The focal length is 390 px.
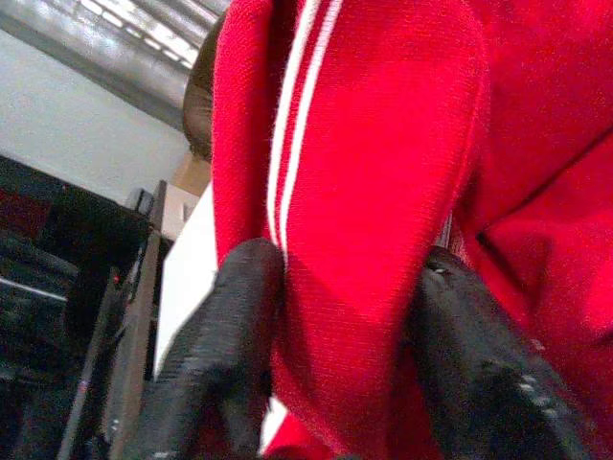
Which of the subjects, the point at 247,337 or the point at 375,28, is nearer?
the point at 247,337

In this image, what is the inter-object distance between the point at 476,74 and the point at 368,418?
74 millimetres

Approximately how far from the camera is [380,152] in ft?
0.28

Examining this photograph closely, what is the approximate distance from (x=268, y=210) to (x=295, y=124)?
0.89 inches

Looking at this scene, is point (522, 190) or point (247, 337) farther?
point (522, 190)

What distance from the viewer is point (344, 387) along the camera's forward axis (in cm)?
7.9

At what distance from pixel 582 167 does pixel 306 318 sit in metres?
0.08

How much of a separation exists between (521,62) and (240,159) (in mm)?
76

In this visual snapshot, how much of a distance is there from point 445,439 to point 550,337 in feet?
0.10

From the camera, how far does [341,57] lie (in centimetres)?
8.7

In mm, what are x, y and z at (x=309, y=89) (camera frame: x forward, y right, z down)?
(90, 0, -33)

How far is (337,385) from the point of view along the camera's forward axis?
79mm

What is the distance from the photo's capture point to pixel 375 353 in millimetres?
77

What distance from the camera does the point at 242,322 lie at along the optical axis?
6.5cm

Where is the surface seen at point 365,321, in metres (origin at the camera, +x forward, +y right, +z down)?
(0.077, 0.011, 0.018)

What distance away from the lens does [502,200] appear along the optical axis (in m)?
0.10

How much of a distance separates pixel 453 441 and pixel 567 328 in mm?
33

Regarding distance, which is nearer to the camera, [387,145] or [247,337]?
[247,337]

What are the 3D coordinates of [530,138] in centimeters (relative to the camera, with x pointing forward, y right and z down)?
(10.0, 5.6, -2.4)

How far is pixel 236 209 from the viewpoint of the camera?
10.3cm

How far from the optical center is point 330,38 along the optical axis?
86mm
